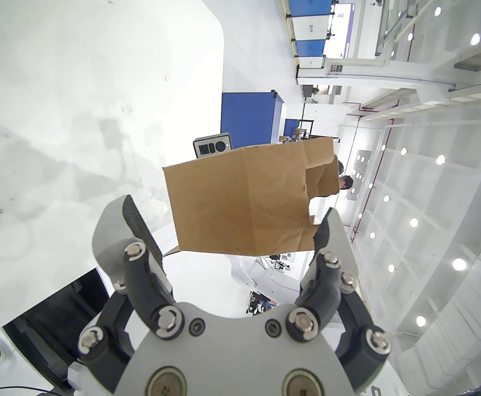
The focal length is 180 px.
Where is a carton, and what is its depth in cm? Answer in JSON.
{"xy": [245, 202], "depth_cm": 13.2}
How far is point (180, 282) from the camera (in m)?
2.086
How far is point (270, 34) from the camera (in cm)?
316.7
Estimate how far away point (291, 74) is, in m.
5.391
